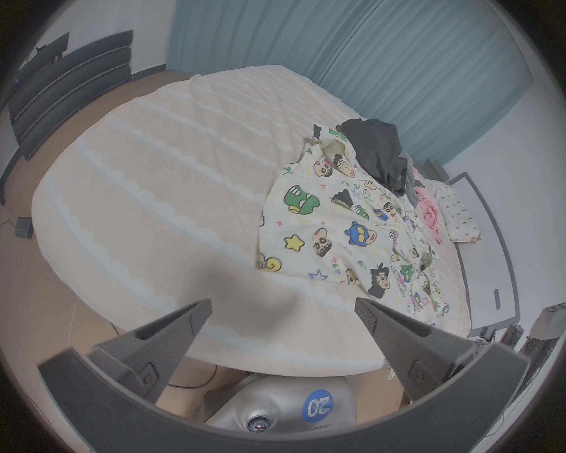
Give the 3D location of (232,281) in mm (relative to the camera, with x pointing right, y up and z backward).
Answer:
(-49, -54, -140)

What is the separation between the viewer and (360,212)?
0.910 ft

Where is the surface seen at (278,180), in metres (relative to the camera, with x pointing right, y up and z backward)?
(-0.006, 0.065, -0.215)

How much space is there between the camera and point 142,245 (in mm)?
115

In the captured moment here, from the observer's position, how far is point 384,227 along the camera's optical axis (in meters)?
0.30

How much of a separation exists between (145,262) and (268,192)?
0.551 feet

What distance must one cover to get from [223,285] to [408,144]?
2.01 m

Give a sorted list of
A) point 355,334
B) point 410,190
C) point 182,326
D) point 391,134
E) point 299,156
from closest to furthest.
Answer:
point 182,326 → point 355,334 → point 299,156 → point 391,134 → point 410,190

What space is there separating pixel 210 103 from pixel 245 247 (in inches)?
12.75

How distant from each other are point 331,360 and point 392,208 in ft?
1.20

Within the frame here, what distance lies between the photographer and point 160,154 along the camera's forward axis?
16.1cm

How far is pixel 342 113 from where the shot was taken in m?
0.64

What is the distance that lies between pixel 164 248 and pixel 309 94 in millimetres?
839

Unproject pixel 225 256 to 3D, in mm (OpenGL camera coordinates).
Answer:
(-57, -31, -148)

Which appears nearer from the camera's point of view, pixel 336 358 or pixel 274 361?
pixel 274 361

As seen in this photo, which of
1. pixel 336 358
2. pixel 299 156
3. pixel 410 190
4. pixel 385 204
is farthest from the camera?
pixel 410 190

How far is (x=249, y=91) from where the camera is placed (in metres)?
0.35

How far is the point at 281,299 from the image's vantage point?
152mm

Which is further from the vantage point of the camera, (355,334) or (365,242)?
(365,242)

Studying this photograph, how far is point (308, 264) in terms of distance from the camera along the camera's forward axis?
168mm

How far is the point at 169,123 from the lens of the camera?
190mm

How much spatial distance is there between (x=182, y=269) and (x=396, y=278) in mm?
329

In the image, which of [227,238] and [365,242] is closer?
[227,238]
